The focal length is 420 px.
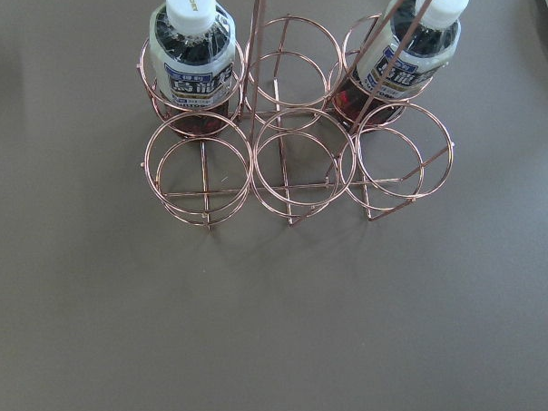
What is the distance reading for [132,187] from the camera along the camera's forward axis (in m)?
0.442

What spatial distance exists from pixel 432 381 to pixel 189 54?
0.391m

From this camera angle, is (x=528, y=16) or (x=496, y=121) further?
(x=528, y=16)

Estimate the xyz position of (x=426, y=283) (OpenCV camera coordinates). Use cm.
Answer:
(16.6, 8.5, 45.8)

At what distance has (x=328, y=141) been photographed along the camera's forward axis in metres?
0.480

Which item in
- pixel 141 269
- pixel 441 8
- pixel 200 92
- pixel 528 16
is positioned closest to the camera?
pixel 441 8

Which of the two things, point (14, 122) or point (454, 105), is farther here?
point (454, 105)

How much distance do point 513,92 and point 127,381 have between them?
546 mm

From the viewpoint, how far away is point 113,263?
0.424 metres

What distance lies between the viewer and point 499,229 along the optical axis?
481 millimetres

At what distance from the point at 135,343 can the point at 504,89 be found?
51.4cm

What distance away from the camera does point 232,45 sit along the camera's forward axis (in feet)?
0.976

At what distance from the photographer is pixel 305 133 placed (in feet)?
1.549

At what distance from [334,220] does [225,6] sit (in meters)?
0.282

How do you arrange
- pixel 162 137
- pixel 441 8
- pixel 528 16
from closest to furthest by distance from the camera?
pixel 441 8 < pixel 162 137 < pixel 528 16

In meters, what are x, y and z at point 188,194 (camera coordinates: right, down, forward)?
(-0.090, -0.011, 0.444)

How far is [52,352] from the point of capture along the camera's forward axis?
40.1cm

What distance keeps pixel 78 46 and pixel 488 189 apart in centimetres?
49.1

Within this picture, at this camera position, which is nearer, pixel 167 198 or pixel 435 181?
pixel 167 198

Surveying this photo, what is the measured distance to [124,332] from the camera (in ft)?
1.353

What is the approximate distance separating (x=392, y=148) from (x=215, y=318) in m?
0.273

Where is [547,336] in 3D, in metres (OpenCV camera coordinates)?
(0.301, 0.144, 0.462)

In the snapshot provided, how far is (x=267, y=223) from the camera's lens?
0.451 metres
